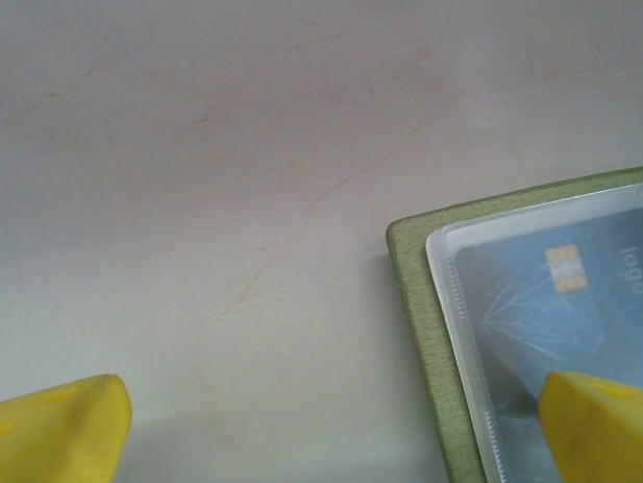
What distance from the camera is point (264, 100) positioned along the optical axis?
0.418ft

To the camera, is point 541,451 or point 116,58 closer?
point 541,451

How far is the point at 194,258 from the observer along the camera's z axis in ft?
0.406

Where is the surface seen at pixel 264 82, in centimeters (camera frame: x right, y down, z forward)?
(-1.8, -5.0, 12.8)

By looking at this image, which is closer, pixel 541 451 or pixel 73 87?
pixel 541 451

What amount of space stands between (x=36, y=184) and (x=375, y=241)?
108 mm

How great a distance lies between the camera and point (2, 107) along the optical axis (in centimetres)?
13.4

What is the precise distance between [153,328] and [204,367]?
2.0 centimetres

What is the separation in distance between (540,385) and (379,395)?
42 millimetres

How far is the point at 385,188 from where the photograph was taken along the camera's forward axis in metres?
0.122

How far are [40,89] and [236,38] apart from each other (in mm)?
66

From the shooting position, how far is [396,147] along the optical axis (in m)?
0.123

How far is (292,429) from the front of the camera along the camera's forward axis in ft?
0.382

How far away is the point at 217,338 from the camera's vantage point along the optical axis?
0.396 ft

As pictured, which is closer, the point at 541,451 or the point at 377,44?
the point at 541,451

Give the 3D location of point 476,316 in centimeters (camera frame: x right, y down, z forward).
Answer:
(3.7, 1.8, 9.8)

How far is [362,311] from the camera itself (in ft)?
0.389

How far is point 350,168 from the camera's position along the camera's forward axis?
123 millimetres

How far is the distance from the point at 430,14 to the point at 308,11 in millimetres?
38

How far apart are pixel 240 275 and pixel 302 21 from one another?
0.270 feet

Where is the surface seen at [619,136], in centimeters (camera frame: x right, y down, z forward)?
(8.8, -3.1, 11.9)
